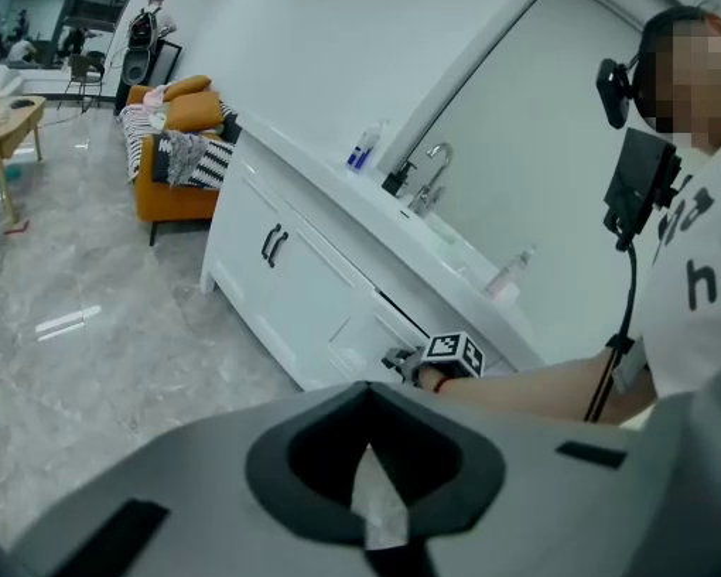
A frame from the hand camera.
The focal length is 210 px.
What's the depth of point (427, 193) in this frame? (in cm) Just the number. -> 71.1
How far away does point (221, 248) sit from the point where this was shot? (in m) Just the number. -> 0.721
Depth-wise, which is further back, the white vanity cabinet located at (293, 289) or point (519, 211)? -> point (519, 211)
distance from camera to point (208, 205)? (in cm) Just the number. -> 94.9
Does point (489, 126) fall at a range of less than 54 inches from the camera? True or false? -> True.
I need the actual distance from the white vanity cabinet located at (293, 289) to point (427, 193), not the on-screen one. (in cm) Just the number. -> 57.1
